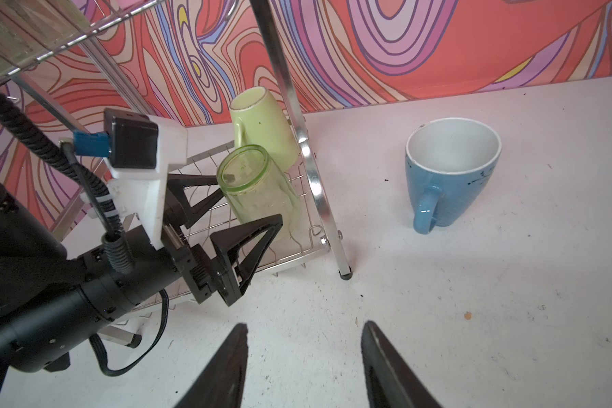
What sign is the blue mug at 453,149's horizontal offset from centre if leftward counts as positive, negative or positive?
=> negative
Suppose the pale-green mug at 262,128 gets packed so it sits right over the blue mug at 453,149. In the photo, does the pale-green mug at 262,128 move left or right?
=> right
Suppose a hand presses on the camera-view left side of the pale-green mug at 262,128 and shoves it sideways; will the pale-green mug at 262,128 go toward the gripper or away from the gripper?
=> toward the gripper
